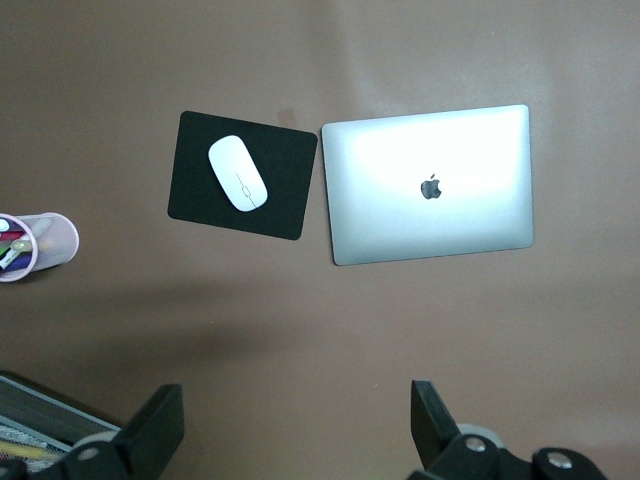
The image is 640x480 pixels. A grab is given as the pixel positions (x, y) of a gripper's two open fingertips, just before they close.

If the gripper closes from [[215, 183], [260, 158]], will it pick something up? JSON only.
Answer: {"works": true}

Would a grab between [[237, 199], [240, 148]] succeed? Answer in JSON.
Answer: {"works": false, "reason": "too_narrow"}

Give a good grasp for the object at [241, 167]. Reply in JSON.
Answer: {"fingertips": [[217, 186], [261, 161]]}

